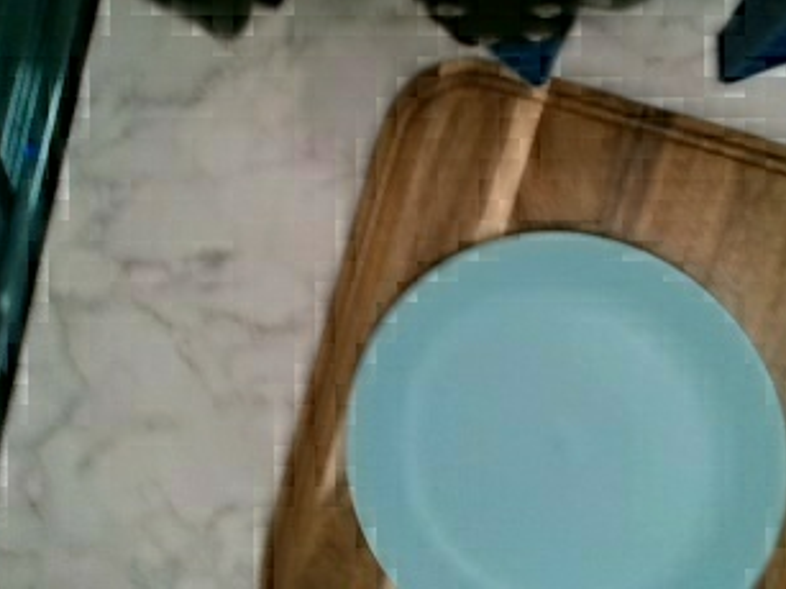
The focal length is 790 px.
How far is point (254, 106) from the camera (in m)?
0.51
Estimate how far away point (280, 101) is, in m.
0.50
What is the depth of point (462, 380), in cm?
47.3
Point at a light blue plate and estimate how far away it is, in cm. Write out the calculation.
Pixel: (569, 441)
Edge pixels: (352, 411), (779, 411)
Span in pixels = 779 - 352 = 427 px
Physical span ≈ 24.4 cm
Depth = focal length · physical span / span in pixels = 790 · 24.4 / 427 = 45.1 cm
